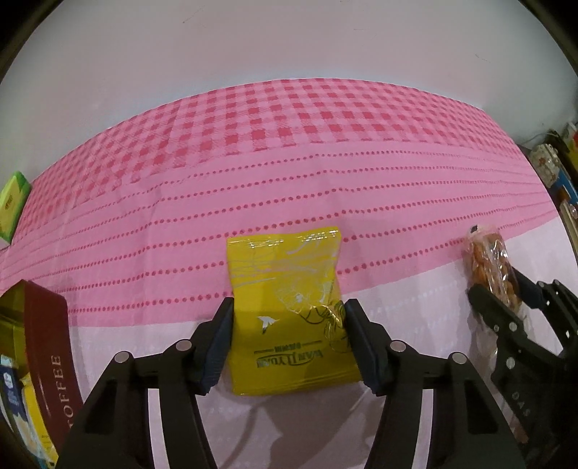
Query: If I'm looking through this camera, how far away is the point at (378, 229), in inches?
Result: 5.8 inches
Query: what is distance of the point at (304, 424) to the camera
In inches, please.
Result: 3.7 inches
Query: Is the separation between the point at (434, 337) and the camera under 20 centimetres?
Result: yes
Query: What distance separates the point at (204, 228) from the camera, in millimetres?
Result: 146 millimetres
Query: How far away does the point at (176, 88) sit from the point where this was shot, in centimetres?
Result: 22.5 centimetres
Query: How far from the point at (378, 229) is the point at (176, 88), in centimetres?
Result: 31.5 centimetres
